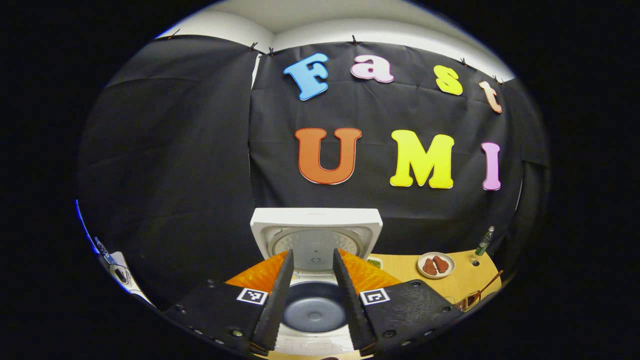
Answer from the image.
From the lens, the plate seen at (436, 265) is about 461 mm away.
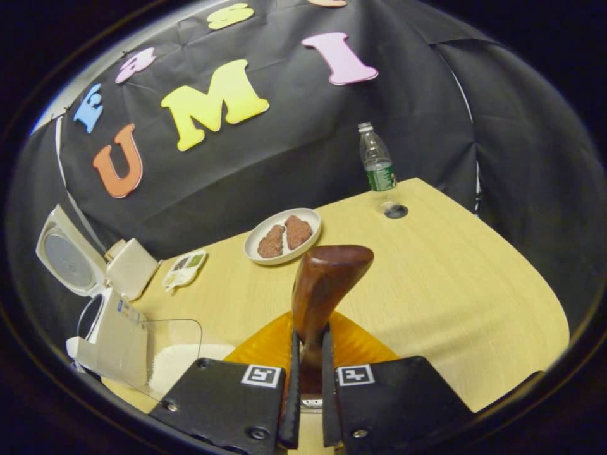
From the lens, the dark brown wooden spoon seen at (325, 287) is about 79 mm away.
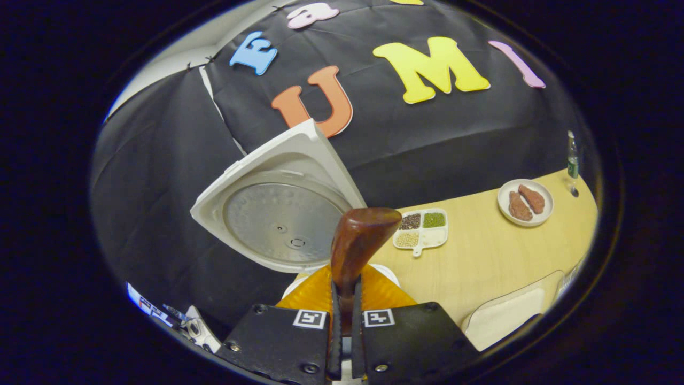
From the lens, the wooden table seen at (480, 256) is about 287 mm away.
